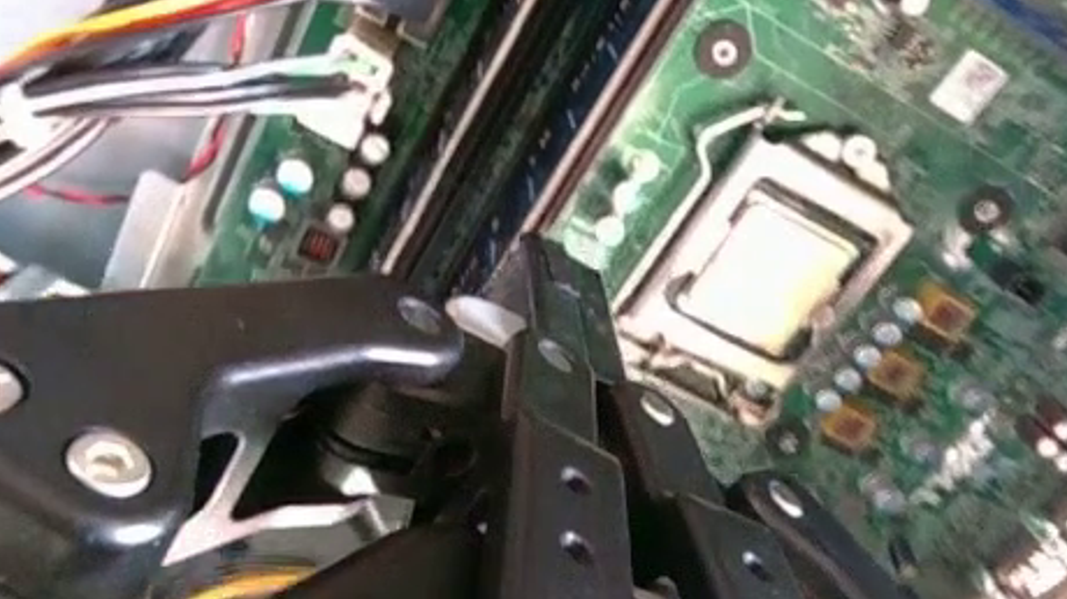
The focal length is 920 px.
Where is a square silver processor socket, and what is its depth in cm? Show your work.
Pixel: (773, 247)
Endpoints: (690, 364), (839, 165)
Apparent size = sqrt((839 - 690)^2 + (364 - 165)^2) = 249 px
Actual size: about 5.8 cm
Depth = focal length * actual size / apparent size = 920 * 5.8 / 249 = 21.4 cm
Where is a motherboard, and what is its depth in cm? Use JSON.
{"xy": [877, 147], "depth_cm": 20.7}
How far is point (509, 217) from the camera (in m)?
0.204
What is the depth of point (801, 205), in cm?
21.0
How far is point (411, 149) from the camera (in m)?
0.204
